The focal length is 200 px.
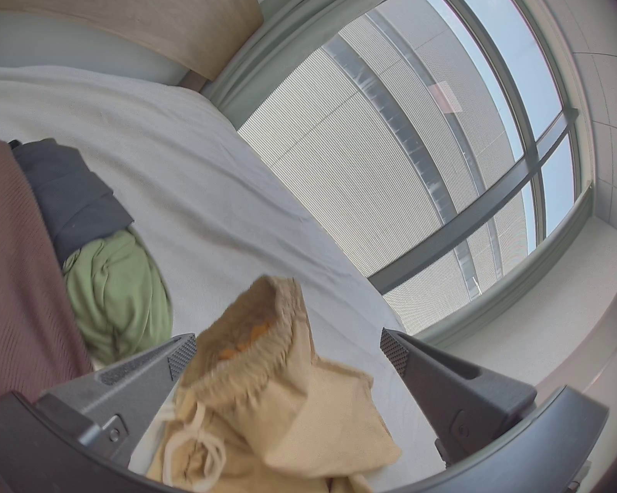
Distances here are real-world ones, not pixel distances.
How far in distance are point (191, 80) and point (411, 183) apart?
1.298m

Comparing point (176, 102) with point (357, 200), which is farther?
point (357, 200)

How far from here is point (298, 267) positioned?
51.0 centimetres

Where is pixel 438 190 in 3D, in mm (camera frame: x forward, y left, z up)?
(1171, -856, 350)

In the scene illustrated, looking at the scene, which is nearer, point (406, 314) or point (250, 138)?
point (250, 138)

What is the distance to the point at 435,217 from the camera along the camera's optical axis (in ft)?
4.158

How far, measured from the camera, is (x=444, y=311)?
1.558 m

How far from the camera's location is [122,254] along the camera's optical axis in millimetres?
128

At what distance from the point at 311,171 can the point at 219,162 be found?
0.683 meters

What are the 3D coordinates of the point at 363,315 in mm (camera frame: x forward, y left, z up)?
(743, -214, -262)

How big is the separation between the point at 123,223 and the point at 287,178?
101.6cm

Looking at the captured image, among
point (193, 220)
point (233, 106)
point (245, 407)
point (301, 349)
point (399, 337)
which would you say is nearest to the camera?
point (399, 337)

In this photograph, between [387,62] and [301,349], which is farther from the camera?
[387,62]

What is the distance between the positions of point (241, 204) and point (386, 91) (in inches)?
40.58

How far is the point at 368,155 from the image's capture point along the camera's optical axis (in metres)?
1.051

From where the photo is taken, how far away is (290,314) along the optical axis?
141mm

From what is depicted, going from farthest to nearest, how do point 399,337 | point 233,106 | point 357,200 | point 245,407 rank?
point 357,200 > point 233,106 > point 245,407 > point 399,337

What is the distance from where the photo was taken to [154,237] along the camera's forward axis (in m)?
0.205

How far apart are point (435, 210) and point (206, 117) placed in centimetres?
142.0

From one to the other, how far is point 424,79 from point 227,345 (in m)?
1.429

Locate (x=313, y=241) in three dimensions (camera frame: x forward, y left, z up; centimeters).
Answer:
(76.4, -1.9, 1.8)

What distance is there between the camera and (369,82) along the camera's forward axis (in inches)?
33.44

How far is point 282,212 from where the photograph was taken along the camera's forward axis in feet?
2.166
